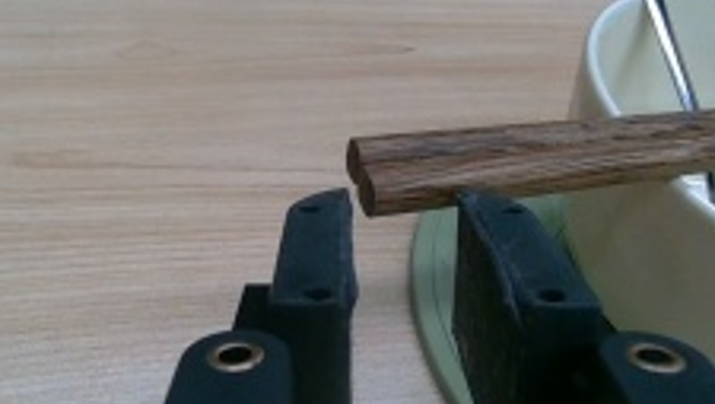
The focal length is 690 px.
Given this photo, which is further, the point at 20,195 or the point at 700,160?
the point at 20,195

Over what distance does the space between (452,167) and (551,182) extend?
15mm

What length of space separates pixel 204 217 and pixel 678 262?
0.399ft

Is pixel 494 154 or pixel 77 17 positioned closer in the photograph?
pixel 494 154

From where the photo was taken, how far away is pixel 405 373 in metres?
0.168

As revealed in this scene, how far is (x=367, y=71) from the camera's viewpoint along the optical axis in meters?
0.260

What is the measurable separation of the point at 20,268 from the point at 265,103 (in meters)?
0.098

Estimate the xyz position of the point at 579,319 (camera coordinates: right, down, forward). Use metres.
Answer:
(0.023, 0.012, 0.074)

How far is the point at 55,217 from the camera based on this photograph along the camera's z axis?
185 mm

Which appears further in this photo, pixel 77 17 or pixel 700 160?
pixel 77 17

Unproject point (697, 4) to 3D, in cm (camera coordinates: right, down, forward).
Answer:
(9.2, -5.4, 19.1)

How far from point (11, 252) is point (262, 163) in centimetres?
7.6

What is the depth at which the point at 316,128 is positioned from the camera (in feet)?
0.760

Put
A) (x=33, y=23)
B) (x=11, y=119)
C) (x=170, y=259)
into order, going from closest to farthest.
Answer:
(x=170, y=259) < (x=11, y=119) < (x=33, y=23)

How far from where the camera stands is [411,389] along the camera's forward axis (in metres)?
0.166

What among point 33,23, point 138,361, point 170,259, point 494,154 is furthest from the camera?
point 33,23

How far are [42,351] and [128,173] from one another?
63 mm

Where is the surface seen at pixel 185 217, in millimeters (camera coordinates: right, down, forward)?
(-49, 5, 193)

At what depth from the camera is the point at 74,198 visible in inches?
7.54

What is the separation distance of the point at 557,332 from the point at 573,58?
0.792 feet

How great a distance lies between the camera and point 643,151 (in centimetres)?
11.1

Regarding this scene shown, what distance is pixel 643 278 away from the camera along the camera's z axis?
14.2 cm

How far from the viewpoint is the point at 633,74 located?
0.189 m
